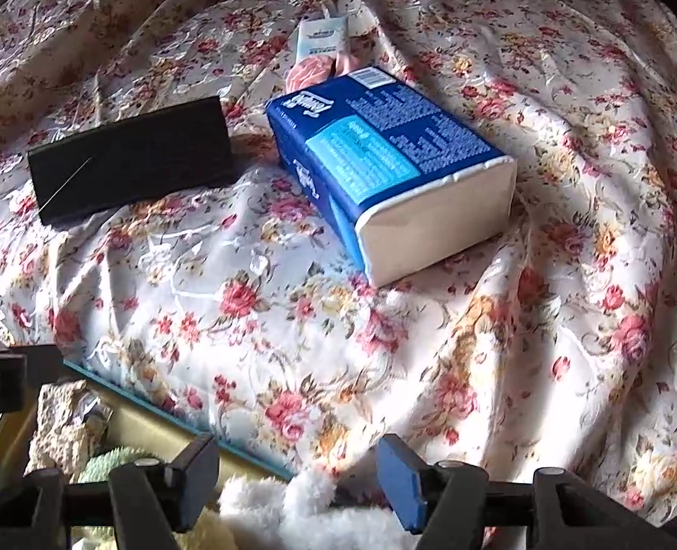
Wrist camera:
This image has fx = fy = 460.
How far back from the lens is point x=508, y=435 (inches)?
8.0 inches.
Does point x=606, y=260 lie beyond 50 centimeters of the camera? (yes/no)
No.
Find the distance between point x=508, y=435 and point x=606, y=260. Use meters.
0.116 meters.
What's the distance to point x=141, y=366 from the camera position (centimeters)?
26.9 centimeters.
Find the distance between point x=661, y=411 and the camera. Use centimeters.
19.0 centimeters.
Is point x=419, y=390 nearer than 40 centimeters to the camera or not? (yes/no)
Yes.
